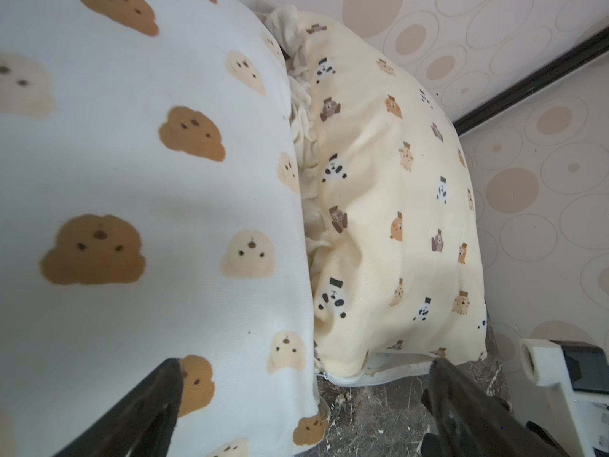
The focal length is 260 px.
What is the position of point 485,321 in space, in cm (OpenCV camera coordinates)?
(27.4, 13.3, 38.8)

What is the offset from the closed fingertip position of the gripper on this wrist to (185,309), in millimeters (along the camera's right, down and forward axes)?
(-69, -7, 53)

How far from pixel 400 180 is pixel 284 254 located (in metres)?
0.173

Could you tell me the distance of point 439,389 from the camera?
89 mm

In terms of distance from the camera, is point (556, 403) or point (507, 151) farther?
point (507, 151)

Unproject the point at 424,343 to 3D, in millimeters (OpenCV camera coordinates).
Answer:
(167, 149, 355)

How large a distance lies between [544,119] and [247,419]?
79.5cm

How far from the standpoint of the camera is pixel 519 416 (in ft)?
1.844

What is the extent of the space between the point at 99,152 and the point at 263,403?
0.187 m

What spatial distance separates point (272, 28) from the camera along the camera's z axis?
0.388 meters

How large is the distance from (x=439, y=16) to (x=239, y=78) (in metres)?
0.468

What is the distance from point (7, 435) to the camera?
0.348 feet

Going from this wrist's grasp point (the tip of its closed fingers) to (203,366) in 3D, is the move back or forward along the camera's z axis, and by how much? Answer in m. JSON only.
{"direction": "forward", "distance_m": 0.060}

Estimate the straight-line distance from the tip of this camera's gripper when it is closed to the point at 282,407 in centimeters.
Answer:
14.4

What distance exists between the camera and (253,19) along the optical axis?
9.81 inches

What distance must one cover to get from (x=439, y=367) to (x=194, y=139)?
0.543 feet

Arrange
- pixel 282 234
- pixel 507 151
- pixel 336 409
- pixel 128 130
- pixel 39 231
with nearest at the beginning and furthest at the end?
pixel 39 231, pixel 128 130, pixel 282 234, pixel 336 409, pixel 507 151

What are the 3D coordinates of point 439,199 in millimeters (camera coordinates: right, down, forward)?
(170, -34, 322)

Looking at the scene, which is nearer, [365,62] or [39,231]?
[39,231]

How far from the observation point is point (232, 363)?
17.0cm

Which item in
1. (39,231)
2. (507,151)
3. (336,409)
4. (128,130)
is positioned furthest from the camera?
(507,151)

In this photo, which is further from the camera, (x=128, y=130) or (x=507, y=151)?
(x=507, y=151)

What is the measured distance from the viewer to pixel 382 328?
0.919 feet

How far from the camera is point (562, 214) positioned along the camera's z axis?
540mm

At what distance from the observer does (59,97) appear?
4.83 inches

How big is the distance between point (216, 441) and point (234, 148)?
0.187 metres

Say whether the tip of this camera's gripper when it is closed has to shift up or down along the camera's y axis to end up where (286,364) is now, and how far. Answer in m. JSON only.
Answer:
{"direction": "down", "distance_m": 0.052}
